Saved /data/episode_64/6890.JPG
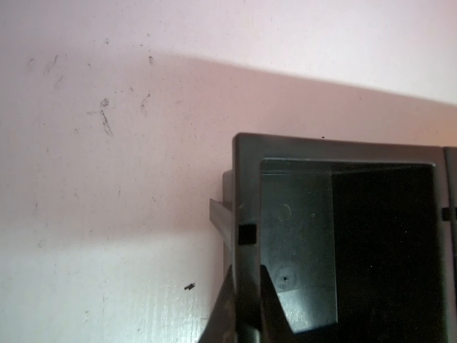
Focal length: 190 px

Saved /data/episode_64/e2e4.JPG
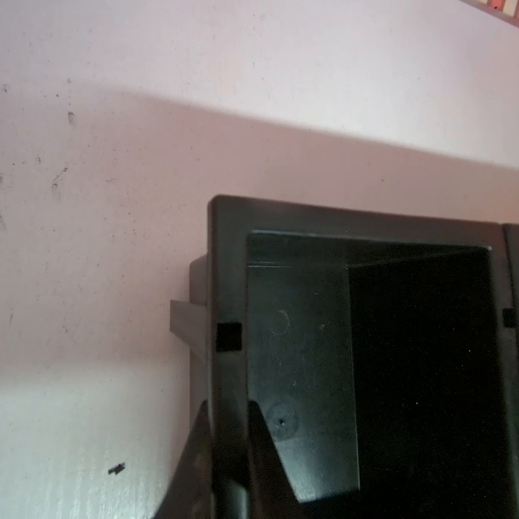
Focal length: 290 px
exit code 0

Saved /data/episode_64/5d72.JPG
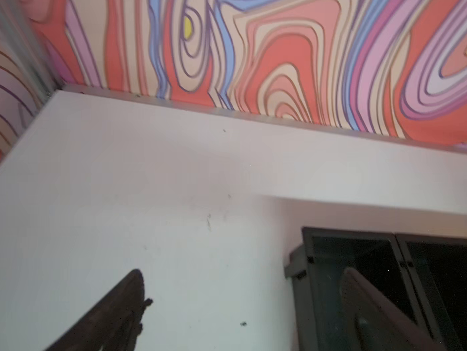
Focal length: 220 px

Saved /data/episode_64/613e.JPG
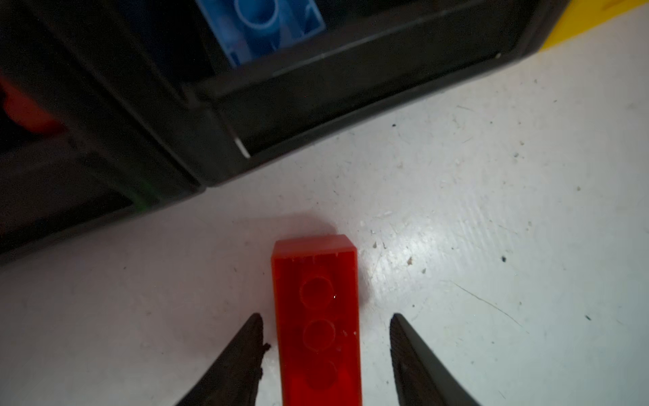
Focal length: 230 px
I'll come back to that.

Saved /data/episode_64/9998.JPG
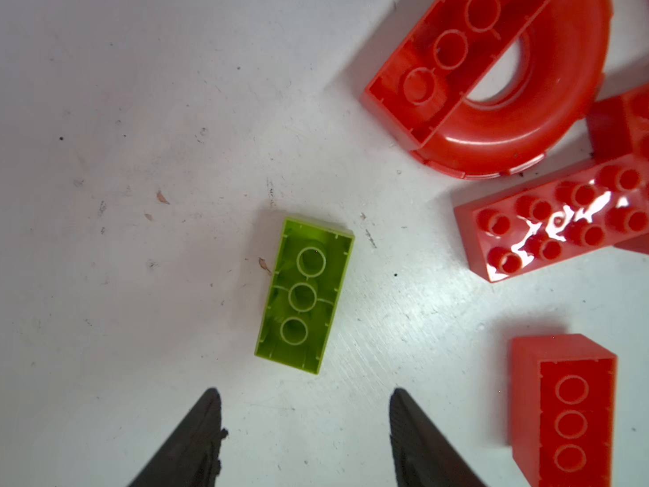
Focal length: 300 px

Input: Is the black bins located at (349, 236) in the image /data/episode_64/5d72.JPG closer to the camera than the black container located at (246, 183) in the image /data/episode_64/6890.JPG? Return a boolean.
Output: false
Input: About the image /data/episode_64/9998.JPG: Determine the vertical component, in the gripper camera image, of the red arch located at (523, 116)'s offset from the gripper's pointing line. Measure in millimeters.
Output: up 75 millimeters
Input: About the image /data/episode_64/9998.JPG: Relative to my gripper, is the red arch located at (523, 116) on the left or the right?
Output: right
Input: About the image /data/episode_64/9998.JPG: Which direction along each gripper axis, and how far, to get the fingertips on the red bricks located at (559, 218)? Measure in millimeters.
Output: right 105 millimeters / up 41 millimeters / forward 48 millimeters
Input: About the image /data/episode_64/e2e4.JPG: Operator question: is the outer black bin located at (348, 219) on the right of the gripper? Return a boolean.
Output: true
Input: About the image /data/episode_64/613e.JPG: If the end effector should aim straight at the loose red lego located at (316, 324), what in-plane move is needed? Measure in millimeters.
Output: left 3 millimeters / up 7 millimeters
